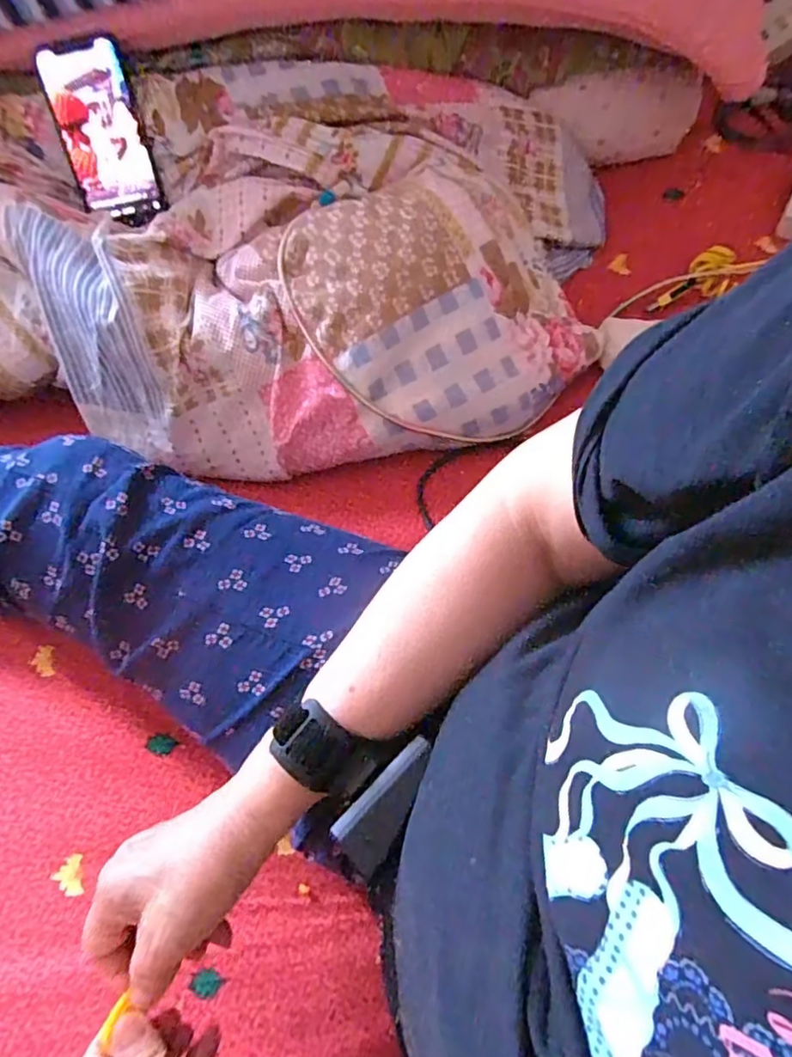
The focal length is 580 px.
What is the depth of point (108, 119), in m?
0.520
